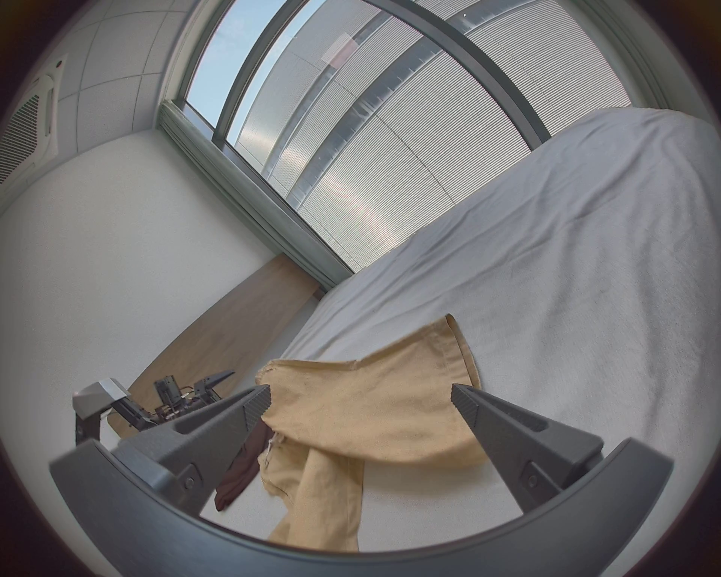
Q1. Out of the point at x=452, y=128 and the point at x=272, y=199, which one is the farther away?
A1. point at x=272, y=199

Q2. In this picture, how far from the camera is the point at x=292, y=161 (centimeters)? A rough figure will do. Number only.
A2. 113

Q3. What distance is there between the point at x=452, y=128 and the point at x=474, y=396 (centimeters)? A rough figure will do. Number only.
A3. 117

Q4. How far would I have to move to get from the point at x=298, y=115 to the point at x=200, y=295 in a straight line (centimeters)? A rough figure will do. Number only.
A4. 126

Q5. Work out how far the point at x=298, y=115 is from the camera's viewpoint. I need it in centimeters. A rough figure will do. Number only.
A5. 94

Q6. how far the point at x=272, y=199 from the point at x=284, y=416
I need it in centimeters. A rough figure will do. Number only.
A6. 136

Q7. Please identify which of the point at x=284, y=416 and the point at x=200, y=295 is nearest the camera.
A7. point at x=284, y=416

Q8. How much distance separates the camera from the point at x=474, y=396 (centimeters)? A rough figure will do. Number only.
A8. 7

